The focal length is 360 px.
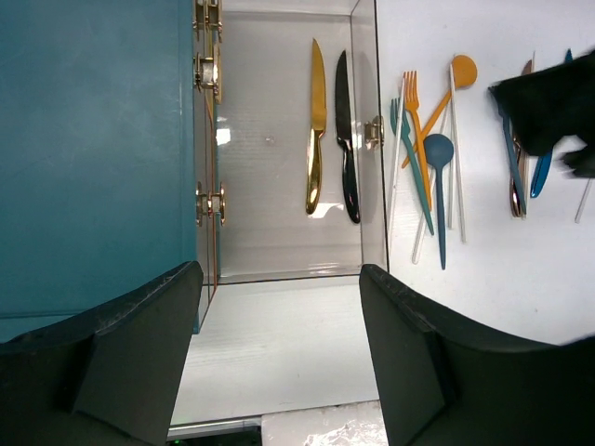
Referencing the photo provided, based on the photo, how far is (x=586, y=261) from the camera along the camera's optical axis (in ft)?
1.64

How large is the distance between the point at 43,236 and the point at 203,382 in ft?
0.97

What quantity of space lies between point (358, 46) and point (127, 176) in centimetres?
37.3

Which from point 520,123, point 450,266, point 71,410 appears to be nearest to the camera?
point 71,410

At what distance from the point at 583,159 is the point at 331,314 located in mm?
299

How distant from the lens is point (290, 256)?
0.45 meters

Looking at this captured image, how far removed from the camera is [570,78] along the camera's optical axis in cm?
24.2

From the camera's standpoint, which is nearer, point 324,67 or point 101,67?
point 101,67

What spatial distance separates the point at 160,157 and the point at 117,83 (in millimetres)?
47

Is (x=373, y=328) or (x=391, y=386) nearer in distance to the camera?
(x=391, y=386)

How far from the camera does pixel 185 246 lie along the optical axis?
7.99 inches

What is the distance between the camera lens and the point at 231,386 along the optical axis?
1.418 ft

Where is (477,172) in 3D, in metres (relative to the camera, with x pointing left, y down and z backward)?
(-0.244, -0.075, -0.480)

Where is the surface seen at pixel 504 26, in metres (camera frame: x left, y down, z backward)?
(-0.287, -0.275, -0.488)

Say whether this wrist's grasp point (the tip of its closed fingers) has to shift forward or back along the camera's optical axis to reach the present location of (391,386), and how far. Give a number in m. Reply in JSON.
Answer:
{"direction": "back", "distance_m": 0.045}

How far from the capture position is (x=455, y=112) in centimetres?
47.3

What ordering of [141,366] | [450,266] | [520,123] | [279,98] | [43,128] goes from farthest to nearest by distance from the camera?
[450,266] > [279,98] > [520,123] > [43,128] > [141,366]

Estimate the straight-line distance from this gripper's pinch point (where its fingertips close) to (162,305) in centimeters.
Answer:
5.5

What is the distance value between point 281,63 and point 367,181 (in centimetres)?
18.1

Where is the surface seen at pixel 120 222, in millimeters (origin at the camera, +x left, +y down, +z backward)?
(95, -3, -199)

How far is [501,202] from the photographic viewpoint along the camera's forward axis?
48.4 centimetres

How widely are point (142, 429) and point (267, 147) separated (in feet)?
1.25

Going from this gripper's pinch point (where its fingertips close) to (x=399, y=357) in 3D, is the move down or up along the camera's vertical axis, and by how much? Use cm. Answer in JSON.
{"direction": "down", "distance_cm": 1.8}

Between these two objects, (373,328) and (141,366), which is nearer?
(141,366)

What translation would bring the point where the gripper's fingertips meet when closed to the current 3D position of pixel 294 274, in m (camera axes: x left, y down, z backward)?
(-0.006, 0.039, -0.296)

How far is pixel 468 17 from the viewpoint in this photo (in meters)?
0.48

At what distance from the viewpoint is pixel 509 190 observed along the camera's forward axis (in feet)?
1.59
